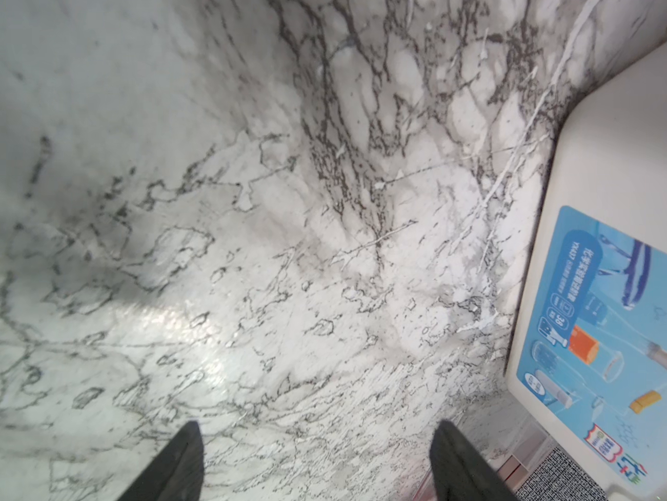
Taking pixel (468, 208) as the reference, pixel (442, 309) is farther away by 0.037 meters.
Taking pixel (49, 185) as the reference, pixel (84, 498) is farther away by 0.050 meters.
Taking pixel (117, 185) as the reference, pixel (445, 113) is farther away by 0.052 meters.
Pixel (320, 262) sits 0.135 meters from the camera.
